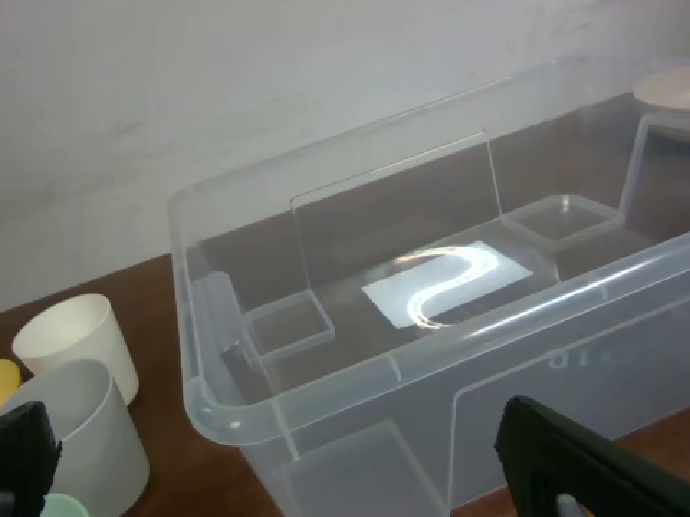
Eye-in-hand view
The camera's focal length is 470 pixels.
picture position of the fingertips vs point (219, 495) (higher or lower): higher
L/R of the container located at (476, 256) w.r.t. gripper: right
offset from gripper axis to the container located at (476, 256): right 17.6 cm, down 11.1 cm
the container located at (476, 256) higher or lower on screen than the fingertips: higher
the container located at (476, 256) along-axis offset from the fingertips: 31.0 cm
